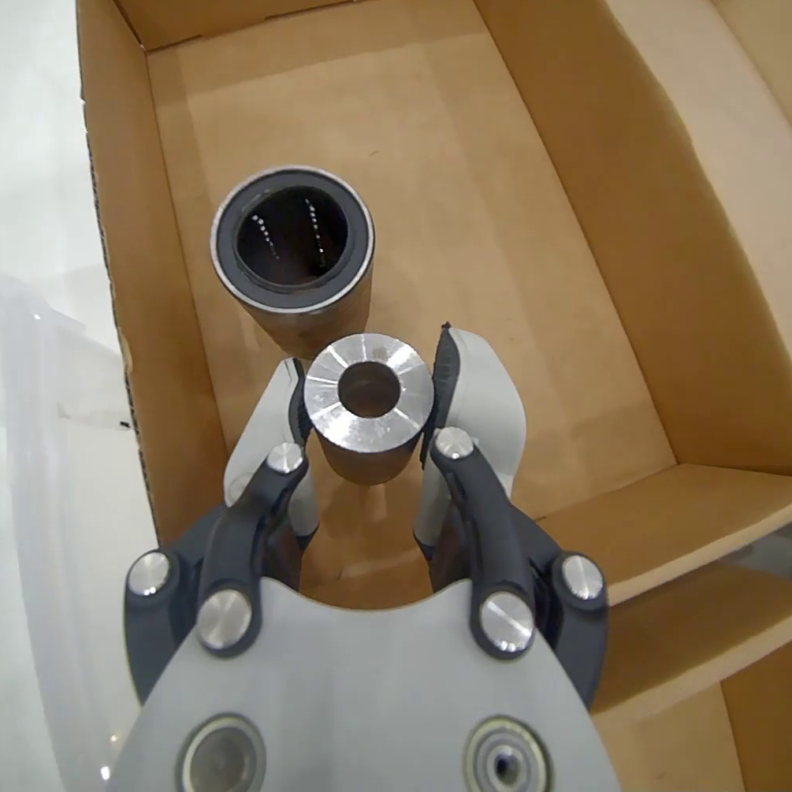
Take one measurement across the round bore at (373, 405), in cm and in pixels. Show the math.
True size ≈ 3.6 cm
Opposite edges: (316, 431), (431, 380)
Size in pixels = √((431 - 316)² + (431 - 380)²) = 126 px
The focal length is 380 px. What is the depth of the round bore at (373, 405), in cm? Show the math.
Distance = focal length × true size / size in pixels = 380 × 3.6 / 126 = 10.9 cm
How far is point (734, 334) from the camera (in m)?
0.132
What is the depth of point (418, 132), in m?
0.200
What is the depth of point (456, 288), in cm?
18.5
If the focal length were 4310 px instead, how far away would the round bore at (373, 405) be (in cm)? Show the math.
Distance = focal length × true size / size in pixels = 4310 × 3.6 / 126 = 123.1 cm
